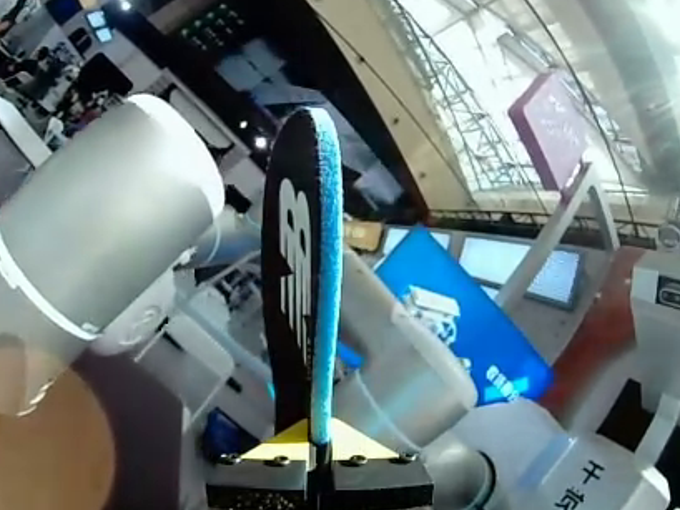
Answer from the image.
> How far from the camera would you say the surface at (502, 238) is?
337.2 cm
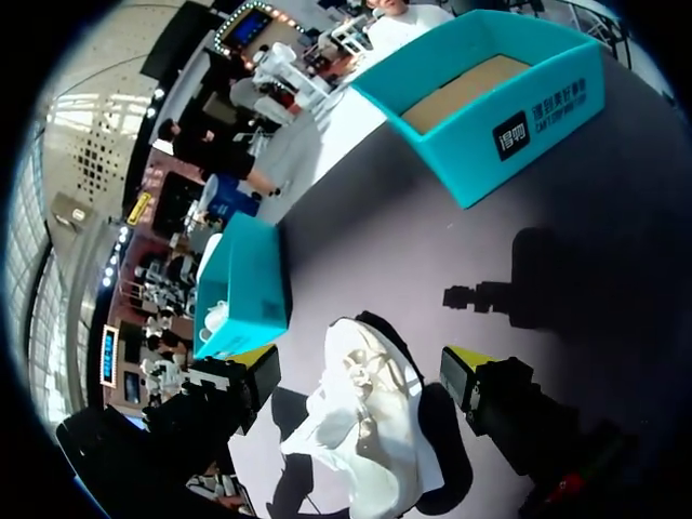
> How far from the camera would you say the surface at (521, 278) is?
21.7 cm
